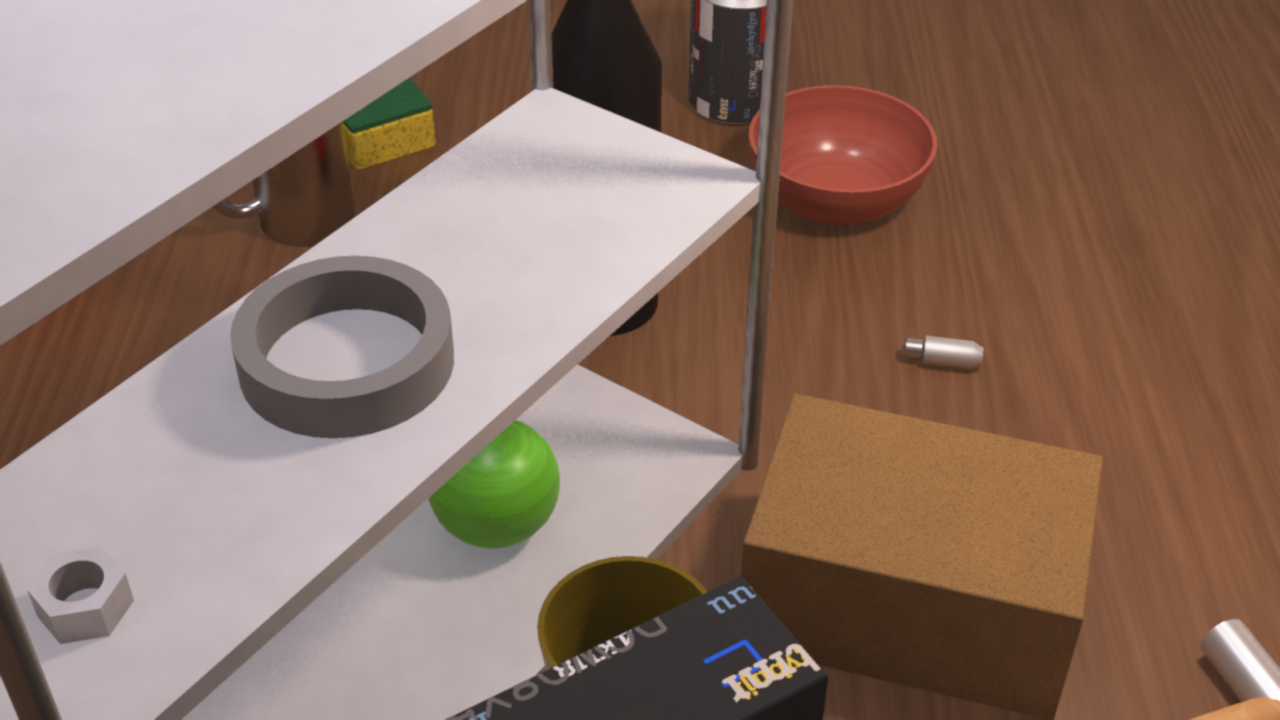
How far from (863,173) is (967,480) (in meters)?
0.401

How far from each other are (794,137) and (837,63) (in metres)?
0.150

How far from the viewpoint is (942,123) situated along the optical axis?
1.283 metres

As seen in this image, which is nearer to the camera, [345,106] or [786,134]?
[345,106]

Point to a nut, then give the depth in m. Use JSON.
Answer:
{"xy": [74, 579], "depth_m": 0.646}

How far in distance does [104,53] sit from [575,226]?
30.6cm

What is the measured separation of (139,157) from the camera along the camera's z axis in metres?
0.520

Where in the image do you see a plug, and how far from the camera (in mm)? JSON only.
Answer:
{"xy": [944, 352], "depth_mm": 1060}

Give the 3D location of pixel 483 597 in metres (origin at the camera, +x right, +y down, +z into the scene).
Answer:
(-0.087, 0.132, 0.911)

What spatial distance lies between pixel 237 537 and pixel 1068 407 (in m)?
0.577

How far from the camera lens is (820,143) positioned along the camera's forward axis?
123.4 centimetres

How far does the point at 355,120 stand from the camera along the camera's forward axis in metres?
1.211

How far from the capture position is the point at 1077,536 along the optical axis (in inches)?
33.41

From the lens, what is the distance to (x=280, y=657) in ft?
2.887

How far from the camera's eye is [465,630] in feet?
2.934

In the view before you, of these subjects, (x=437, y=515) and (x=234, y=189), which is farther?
(x=437, y=515)

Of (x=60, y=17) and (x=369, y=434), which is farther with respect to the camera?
(x=369, y=434)

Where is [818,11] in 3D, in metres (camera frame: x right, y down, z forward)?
(0.154, -0.300, 1.409)

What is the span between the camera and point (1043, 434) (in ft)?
3.367
